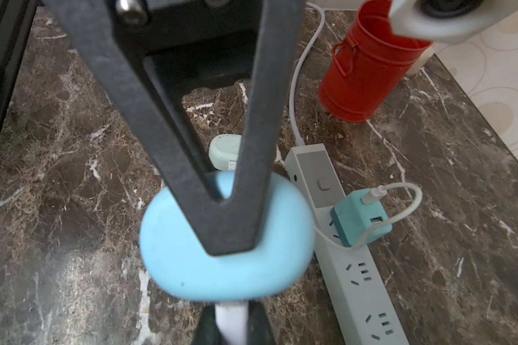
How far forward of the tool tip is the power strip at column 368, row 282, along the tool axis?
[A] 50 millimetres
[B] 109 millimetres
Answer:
B
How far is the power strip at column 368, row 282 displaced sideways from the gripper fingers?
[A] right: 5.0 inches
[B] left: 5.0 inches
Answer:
A
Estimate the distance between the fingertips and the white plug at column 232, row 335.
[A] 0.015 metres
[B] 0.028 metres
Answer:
A
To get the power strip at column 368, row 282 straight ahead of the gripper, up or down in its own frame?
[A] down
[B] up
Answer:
A
